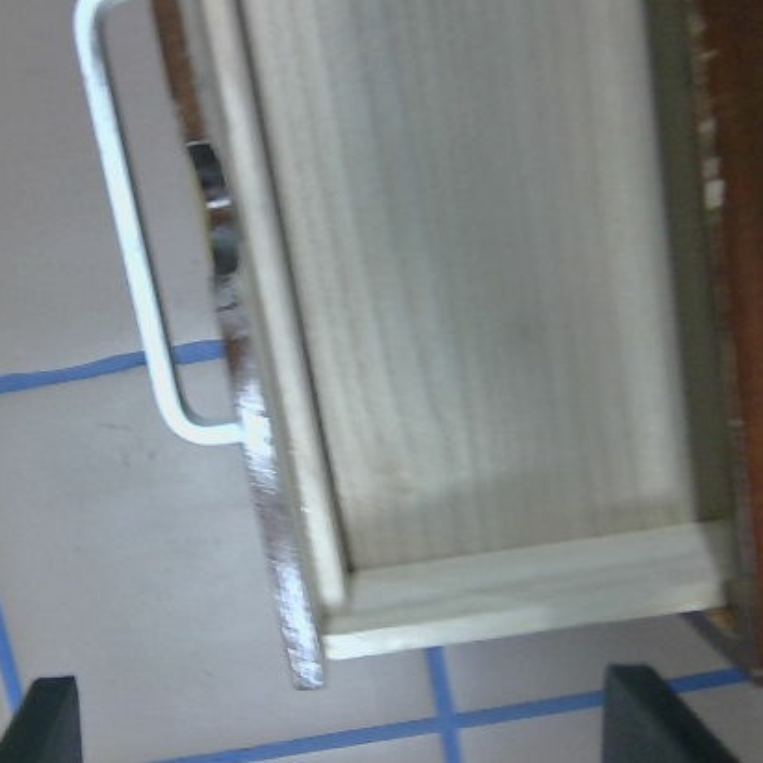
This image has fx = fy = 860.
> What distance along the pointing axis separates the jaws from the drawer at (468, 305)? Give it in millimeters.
182 millimeters ahead.
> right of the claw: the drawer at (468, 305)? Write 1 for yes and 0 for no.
1
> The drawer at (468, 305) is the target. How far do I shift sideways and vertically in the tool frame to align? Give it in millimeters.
Move 63 millimeters right and 67 millimeters up.
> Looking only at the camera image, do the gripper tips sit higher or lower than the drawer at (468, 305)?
In the camera image, the gripper tips appear lower than the drawer at (468, 305).
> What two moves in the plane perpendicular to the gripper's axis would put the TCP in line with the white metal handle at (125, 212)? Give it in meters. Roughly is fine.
It's 0.09 meters left and 0.11 meters up.
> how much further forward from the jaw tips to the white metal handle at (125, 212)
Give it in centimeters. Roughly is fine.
Looks like 29 centimeters.
